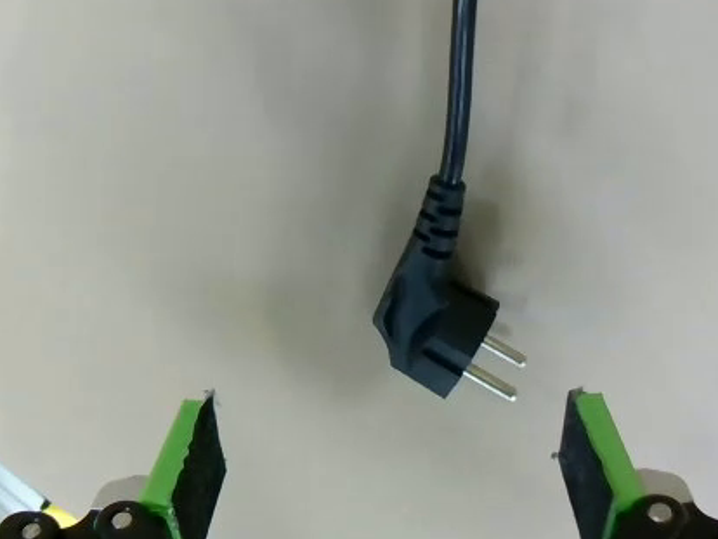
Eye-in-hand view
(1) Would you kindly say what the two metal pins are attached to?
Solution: The black plug
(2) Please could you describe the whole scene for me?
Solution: The background is a plain, pale beige-grey surface with soft shadows. A black cable comes in from the top edge and ends in an angled plug whose two metal pins point to the lower right. Two green and black gripper fingers reach in from the bottom corners, and a bit of something white and yellow shows at the lower left.
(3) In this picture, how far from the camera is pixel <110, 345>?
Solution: 233 mm
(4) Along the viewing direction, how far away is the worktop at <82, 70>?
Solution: 193 mm
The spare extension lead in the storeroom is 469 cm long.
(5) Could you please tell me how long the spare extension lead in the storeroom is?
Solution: 469 cm
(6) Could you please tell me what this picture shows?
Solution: A black power plug with two metal pins hangs or lies against a plain pale surface, with the green and black fingers of a gripper at the bottom of the view.
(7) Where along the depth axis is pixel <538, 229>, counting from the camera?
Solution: 203 mm
